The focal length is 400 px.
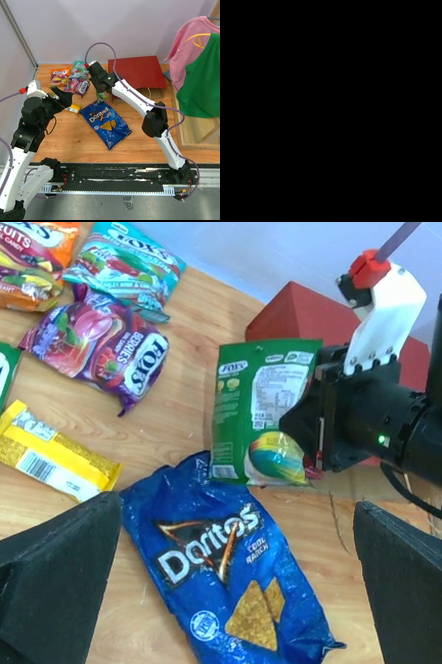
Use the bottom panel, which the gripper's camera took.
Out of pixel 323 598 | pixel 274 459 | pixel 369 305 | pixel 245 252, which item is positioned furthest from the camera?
pixel 245 252

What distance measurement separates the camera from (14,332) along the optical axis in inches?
17.69

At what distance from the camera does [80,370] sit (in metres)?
0.45

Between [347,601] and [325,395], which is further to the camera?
[347,601]

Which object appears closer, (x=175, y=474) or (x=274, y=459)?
(x=274, y=459)

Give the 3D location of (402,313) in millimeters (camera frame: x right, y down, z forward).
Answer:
(126, -89, 272)

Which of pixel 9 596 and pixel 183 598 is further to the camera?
pixel 183 598

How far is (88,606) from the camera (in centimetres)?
12.0

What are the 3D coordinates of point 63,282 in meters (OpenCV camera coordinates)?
(-0.190, -0.195, 0.495)

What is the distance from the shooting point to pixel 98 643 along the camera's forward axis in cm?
37.1

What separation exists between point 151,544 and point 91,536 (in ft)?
0.99

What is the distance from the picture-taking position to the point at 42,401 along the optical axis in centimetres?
43.6

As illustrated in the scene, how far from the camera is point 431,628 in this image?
86 millimetres

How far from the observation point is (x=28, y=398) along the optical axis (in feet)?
1.41

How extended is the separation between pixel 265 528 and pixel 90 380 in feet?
0.87

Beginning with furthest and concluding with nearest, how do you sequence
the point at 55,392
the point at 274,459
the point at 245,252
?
the point at 245,252 > the point at 55,392 > the point at 274,459

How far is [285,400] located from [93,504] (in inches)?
11.61

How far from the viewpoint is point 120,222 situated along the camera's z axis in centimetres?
58.6

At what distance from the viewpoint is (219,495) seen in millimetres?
474

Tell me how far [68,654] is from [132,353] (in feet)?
1.30

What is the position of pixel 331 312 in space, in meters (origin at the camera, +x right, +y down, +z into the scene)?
(0.159, -0.187, 0.571)

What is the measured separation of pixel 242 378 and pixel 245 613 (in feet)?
0.83

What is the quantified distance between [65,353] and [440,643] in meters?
0.45
